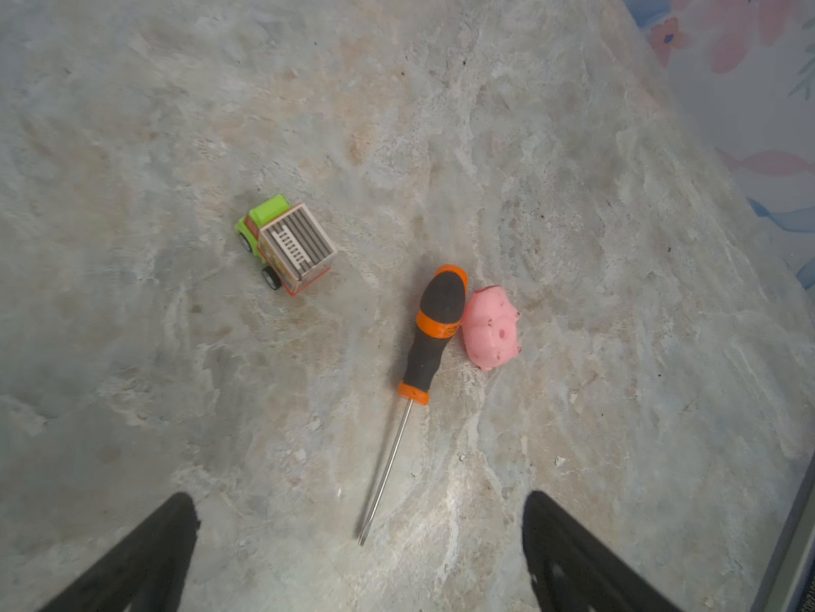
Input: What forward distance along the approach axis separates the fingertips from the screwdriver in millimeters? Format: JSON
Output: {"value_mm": 118}
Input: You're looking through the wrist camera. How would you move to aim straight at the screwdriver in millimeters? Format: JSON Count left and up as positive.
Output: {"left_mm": -50, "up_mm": 5}
